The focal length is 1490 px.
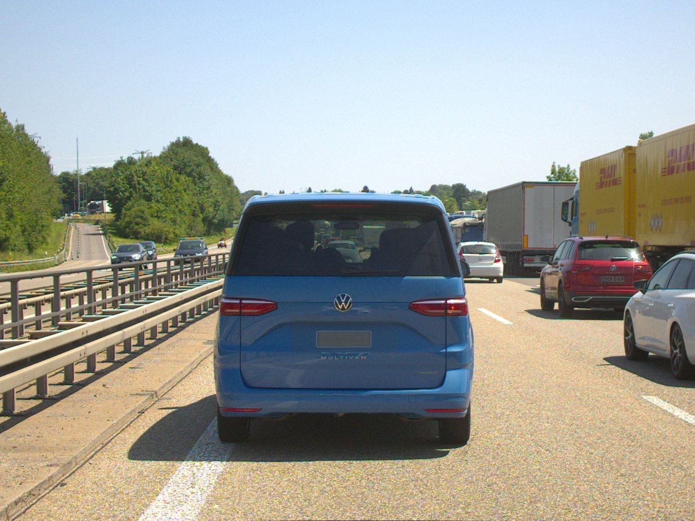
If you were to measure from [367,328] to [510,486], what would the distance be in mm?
1594

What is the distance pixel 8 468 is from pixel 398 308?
9.25ft

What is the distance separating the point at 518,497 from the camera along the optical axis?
8958mm

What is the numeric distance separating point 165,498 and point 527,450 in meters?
3.17

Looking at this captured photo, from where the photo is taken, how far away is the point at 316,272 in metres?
10.4

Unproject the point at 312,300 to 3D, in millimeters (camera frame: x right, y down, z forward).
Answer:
(-242, 276, 10295)

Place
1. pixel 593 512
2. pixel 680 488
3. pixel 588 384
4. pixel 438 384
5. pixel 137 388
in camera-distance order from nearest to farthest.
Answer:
1. pixel 593 512
2. pixel 680 488
3. pixel 438 384
4. pixel 137 388
5. pixel 588 384

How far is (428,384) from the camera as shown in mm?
10339

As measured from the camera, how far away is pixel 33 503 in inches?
330

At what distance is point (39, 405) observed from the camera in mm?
12902

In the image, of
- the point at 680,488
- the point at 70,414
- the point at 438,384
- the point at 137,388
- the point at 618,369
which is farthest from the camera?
the point at 618,369

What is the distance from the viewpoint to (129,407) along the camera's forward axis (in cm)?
1295

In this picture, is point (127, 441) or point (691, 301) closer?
point (127, 441)

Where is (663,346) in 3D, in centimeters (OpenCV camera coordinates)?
(376, 102, 1770)

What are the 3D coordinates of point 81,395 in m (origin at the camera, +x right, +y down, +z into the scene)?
(-2.49, 1.25, 13.93)

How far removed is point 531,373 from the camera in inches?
669

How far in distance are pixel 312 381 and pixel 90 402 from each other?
11.9ft

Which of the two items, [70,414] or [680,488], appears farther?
[70,414]

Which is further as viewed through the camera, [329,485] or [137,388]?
[137,388]

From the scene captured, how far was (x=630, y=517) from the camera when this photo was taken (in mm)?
8276

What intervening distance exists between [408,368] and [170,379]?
5.63 metres

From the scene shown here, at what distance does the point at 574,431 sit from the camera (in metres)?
11.9

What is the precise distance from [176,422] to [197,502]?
3907 mm
